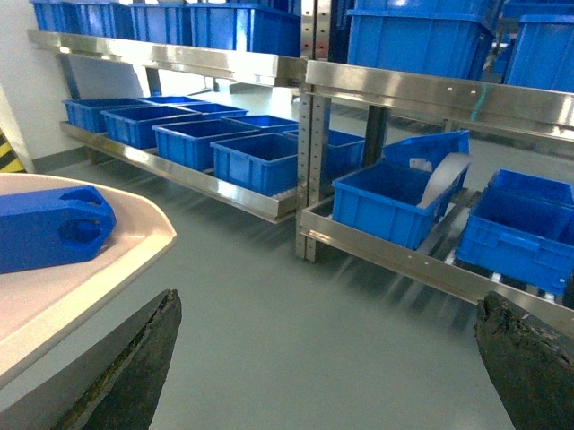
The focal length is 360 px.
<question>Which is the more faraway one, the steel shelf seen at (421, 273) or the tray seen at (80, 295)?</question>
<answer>The steel shelf</answer>
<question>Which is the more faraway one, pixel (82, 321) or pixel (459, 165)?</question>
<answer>Pixel (459, 165)</answer>
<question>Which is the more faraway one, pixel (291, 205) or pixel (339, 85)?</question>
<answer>Pixel (291, 205)</answer>
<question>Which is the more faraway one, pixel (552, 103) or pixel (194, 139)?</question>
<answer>Pixel (194, 139)</answer>
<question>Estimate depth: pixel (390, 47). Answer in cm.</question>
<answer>100.8 cm</answer>
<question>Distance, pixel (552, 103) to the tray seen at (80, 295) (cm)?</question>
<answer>99.5 cm</answer>
